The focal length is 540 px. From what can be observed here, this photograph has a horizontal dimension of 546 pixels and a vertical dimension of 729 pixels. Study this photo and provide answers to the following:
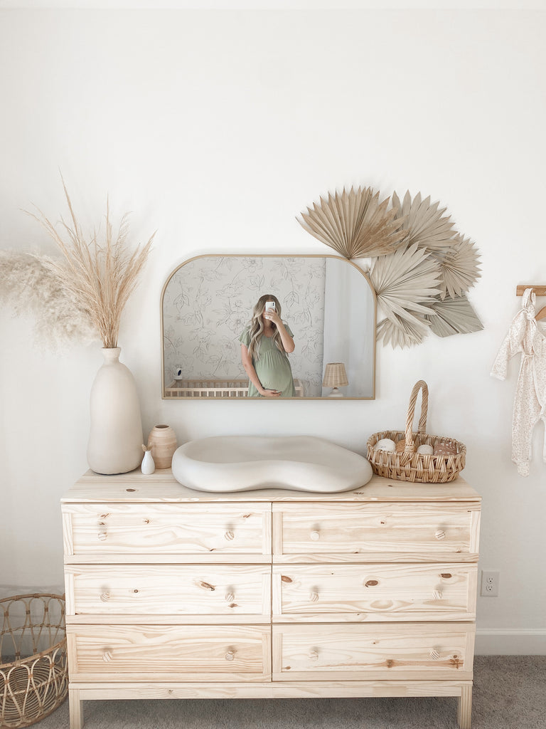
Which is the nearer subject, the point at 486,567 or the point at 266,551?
the point at 266,551

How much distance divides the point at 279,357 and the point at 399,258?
1.95 ft

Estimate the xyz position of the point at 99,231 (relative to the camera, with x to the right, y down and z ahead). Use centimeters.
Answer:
(-66, -51, 208)

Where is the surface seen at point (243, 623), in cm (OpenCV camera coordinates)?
(-10, 86, 180)

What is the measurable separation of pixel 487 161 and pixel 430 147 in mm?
225

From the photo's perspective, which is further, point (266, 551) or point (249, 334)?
point (249, 334)

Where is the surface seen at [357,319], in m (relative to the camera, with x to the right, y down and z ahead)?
(0.33, -0.18, 2.11)

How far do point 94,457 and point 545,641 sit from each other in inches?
77.9

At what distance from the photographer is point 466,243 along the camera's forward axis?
6.88ft

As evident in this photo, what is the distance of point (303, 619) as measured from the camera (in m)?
1.80

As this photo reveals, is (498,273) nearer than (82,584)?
No

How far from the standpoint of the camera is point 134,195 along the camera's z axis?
2.07m

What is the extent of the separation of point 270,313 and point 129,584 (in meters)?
1.07

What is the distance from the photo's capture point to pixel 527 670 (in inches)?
85.0

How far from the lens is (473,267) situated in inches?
82.9

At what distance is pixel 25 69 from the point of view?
2014 mm

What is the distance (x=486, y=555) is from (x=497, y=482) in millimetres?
309

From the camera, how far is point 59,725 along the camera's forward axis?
1875 mm

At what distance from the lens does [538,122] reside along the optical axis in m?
2.05

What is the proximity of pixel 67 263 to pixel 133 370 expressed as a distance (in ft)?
1.56

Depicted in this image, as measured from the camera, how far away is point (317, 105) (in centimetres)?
204
